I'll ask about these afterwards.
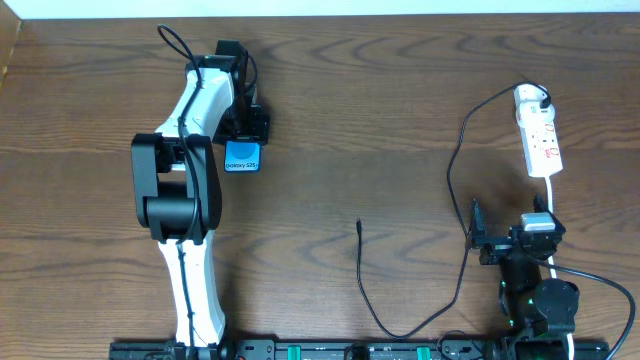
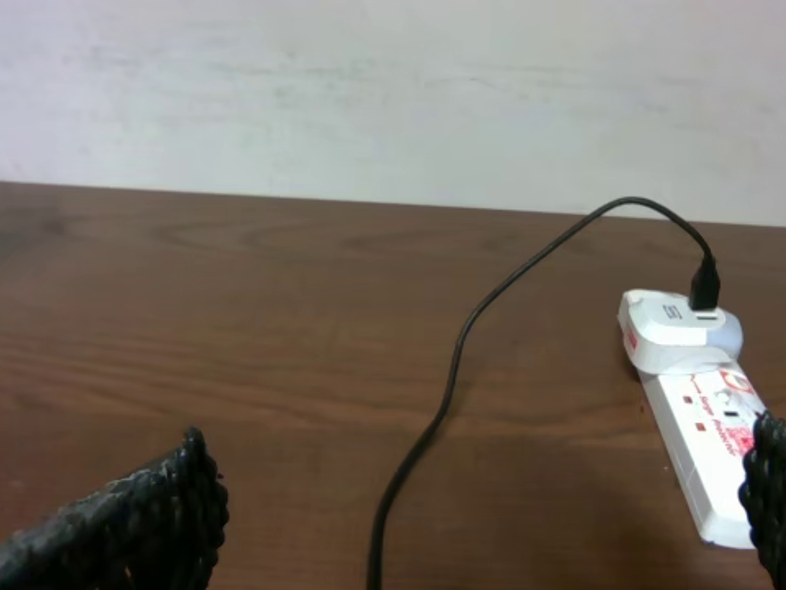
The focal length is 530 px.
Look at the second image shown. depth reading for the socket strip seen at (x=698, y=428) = 298 mm
